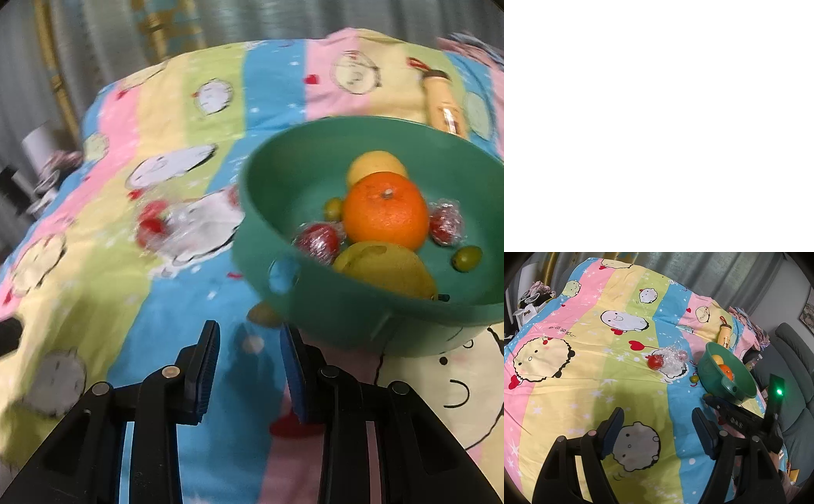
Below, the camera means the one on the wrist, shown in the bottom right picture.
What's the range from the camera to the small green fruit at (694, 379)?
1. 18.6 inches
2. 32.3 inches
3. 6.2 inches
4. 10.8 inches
4. 10.8 inches
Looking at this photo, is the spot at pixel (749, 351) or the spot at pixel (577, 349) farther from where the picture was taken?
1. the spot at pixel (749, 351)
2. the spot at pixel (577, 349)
1. the spot at pixel (749, 351)
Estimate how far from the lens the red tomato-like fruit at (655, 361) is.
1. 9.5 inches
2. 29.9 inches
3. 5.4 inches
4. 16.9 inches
1. 9.5 inches
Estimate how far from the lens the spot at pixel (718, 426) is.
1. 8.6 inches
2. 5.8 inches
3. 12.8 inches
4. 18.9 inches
1. 8.6 inches
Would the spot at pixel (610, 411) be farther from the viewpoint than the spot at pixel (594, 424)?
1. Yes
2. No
1. Yes
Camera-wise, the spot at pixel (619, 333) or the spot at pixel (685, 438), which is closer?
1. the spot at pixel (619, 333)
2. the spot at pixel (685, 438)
2. the spot at pixel (685, 438)
